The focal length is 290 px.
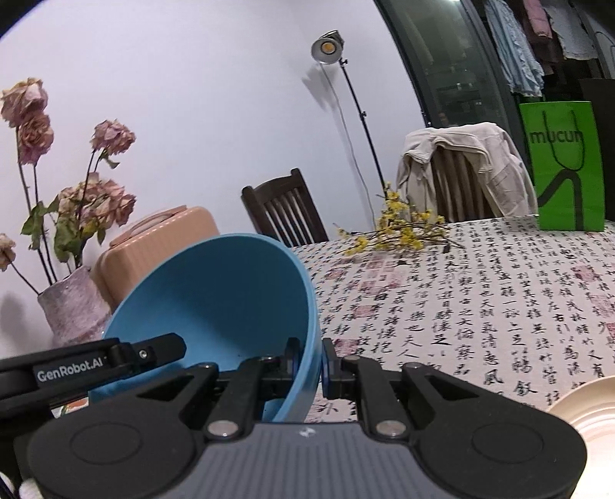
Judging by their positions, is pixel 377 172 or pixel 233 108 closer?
pixel 233 108

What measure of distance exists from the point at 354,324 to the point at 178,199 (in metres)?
0.678

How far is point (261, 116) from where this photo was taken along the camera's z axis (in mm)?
1168

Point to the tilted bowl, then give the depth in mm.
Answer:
[215,303], 187 mm

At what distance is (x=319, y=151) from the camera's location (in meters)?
1.598

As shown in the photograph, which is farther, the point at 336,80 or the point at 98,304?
the point at 336,80

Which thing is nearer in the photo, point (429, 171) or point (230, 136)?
point (230, 136)

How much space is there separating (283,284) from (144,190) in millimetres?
758

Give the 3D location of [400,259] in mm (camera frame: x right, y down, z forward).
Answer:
(197, -38, 595)

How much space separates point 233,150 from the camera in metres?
1.011

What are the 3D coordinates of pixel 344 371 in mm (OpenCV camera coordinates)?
(13, 34, 97)

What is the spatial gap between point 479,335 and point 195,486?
1.193 feet

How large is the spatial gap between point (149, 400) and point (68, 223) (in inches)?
19.87

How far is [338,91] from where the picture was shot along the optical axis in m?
1.582

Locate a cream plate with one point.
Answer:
(588, 407)

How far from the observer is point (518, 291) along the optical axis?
34.6cm

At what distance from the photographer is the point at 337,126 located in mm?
1806

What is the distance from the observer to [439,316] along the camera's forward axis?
1.242 ft

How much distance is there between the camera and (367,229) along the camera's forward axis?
203.3cm
